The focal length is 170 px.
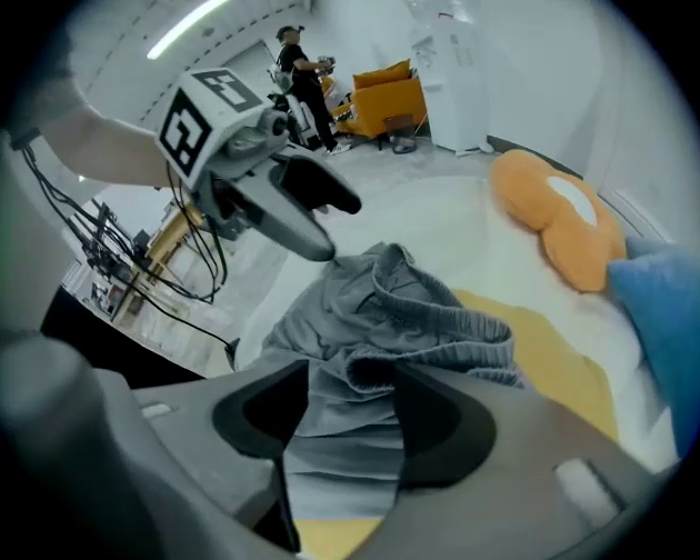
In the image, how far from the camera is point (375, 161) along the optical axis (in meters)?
1.132

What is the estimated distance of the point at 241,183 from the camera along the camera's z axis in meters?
0.101

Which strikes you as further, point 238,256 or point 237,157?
point 238,256

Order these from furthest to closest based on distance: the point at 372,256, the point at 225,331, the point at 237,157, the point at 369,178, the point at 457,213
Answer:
the point at 369,178
the point at 225,331
the point at 457,213
the point at 372,256
the point at 237,157

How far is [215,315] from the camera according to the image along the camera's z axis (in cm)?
72.0

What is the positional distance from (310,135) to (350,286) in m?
3.671

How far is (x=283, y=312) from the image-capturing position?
25.0 centimetres

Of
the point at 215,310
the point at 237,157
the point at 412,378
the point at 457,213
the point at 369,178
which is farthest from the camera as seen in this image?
the point at 369,178

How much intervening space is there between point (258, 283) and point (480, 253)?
31.30 inches

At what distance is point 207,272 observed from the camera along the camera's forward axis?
3.526 ft

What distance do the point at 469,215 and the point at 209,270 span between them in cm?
153.1

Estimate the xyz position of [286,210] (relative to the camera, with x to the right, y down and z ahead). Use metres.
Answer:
(-0.046, -0.050, 0.112)

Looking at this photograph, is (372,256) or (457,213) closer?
(372,256)

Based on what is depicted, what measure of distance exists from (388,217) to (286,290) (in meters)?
0.214

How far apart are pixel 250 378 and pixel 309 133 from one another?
379.3 cm

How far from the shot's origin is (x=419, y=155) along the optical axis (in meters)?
0.974

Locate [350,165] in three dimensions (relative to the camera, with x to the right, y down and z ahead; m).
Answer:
(0.005, -0.973, 1.266)

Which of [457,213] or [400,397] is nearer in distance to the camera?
[400,397]

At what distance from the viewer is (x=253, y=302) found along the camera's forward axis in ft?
2.138

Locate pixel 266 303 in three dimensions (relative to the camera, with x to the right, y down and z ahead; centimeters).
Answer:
(-15.4, 4.4, 28.9)

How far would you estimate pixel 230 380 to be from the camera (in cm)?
6.2

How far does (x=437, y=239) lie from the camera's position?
22.3cm

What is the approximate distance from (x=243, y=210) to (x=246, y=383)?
124mm
